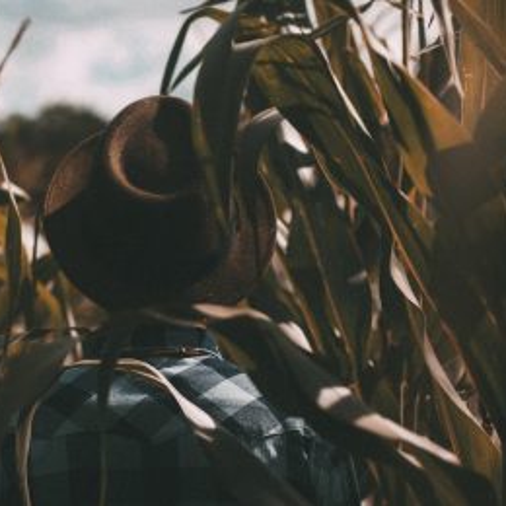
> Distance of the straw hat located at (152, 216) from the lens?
about 9.0 feet
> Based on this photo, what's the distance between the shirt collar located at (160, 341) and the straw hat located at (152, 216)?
about 0.7 feet
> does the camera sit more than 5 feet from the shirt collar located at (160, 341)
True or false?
true
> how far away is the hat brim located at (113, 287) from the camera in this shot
about 9.2 feet
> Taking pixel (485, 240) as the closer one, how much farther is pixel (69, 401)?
about 1.6 feet
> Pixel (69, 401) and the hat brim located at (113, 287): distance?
about 0.6 feet
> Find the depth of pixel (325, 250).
about 9.6 feet
